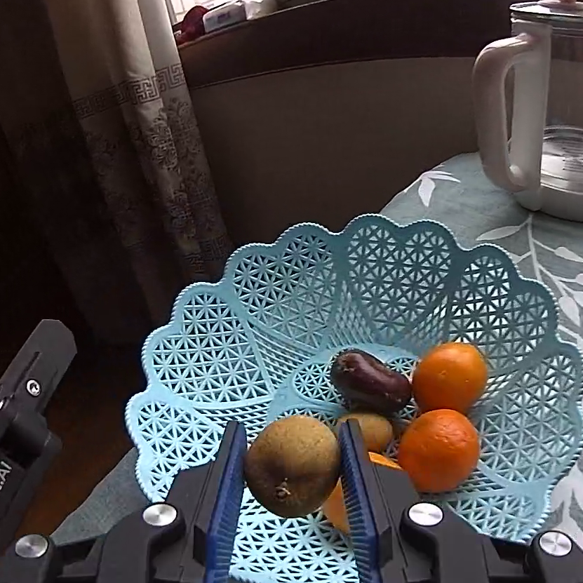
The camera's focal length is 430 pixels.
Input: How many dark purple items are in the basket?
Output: There is one dark purple item in the basket.
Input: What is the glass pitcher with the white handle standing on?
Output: A table with a leaf-patterned cloth
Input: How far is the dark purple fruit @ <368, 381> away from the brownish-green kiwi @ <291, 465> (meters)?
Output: 0.105 m
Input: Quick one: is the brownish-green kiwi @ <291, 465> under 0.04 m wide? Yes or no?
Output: Yes
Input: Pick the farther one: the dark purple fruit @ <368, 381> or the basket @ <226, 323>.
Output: The basket
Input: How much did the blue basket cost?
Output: Can't tell from the photo
